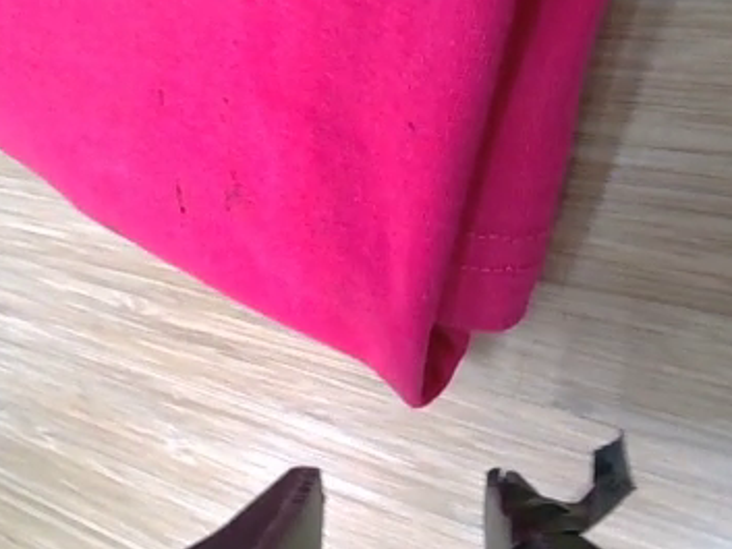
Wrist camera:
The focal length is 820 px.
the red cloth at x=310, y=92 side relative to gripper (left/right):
left
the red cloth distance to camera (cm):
13.2
